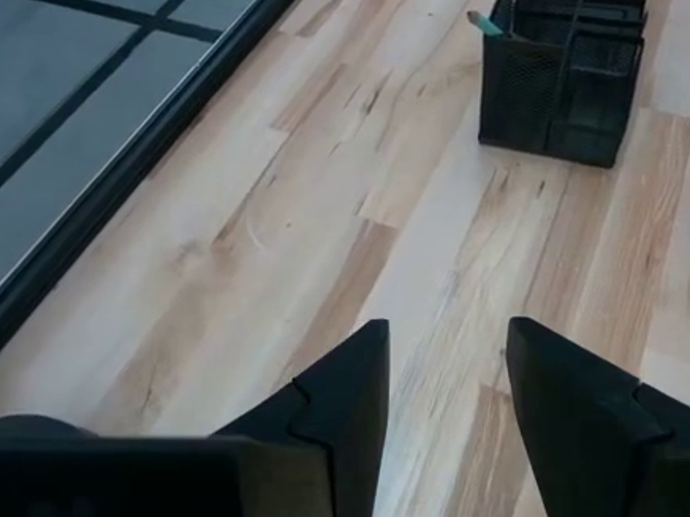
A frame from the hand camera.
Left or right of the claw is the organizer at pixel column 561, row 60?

right

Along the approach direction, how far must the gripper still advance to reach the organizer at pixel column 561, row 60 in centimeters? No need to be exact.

25 cm

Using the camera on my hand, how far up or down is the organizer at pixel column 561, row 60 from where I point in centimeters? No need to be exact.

6 cm up

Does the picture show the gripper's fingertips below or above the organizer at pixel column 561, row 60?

below

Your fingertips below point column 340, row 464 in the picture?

no

